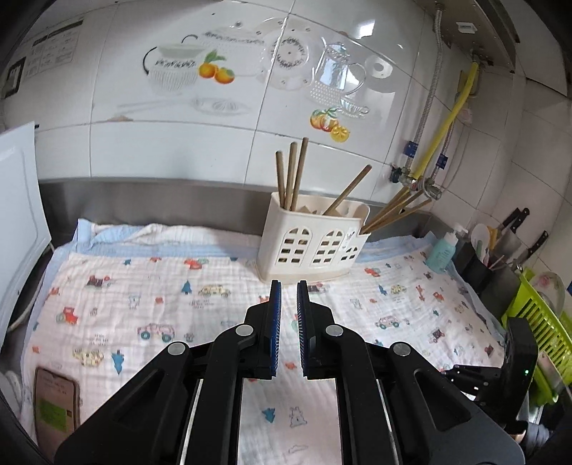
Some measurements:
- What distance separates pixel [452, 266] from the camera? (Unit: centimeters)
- 54 centimeters
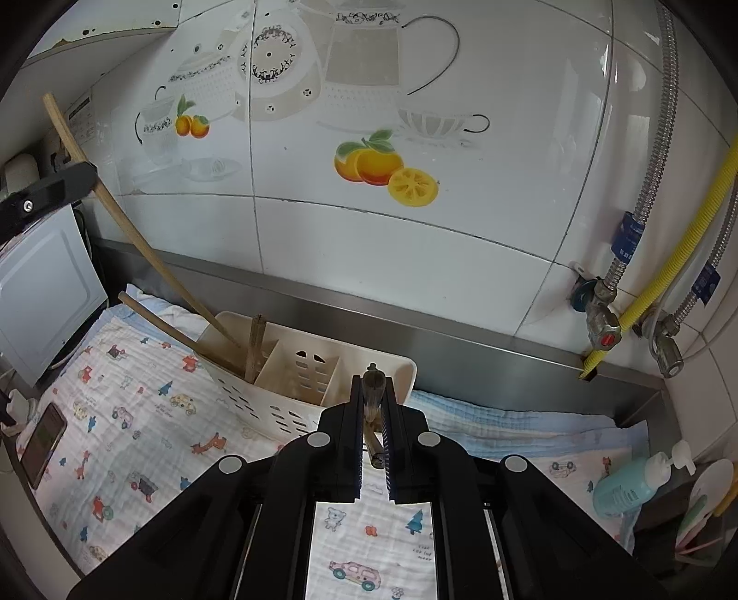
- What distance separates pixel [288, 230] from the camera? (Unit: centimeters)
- 31 centimeters
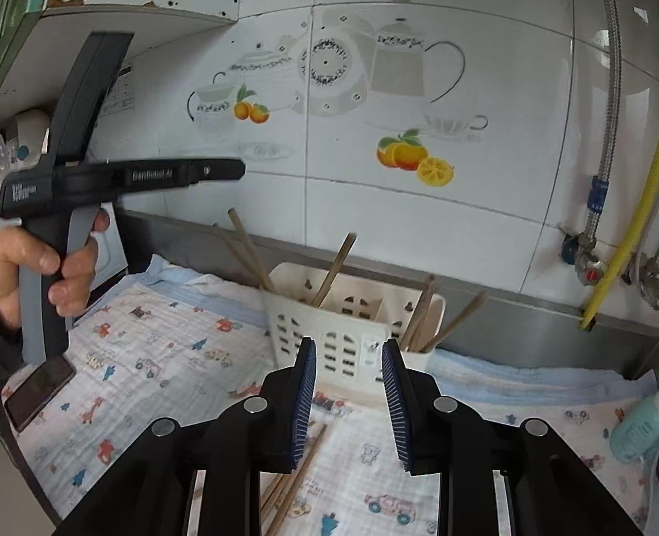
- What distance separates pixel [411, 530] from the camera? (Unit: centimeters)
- 22 centimeters
